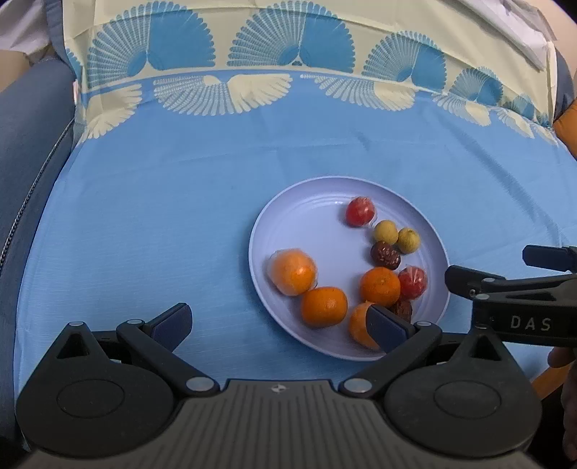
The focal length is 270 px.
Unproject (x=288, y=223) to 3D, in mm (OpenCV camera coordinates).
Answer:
(8, -18, 281)

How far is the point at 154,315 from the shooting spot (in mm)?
217

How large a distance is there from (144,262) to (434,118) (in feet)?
1.941

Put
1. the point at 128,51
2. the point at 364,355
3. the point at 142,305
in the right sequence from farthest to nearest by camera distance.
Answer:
the point at 128,51 → the point at 142,305 → the point at 364,355

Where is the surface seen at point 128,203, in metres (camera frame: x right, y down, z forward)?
(-0.188, -0.046, 0.291)

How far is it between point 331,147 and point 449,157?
0.735ft

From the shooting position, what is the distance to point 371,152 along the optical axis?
0.372m

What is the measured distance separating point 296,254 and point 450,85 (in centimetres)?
74.5

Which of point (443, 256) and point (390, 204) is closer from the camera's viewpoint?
point (443, 256)

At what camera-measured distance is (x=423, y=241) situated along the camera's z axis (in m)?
0.268

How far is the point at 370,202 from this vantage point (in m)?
0.276

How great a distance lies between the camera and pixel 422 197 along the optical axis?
0.326 m

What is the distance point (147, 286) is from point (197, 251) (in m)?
0.062

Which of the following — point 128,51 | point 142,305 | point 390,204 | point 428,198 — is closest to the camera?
point 142,305

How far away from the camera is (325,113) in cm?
42.3

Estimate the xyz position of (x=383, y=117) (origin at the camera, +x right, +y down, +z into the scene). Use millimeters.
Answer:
(191, -232, 439)

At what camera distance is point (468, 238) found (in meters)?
0.289

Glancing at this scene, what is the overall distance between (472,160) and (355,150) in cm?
25.5

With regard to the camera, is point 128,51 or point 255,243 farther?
point 128,51

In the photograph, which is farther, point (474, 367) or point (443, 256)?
point (443, 256)

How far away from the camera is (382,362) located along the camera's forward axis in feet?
0.221

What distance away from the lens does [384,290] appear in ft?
0.706

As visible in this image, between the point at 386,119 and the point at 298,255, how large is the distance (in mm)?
368
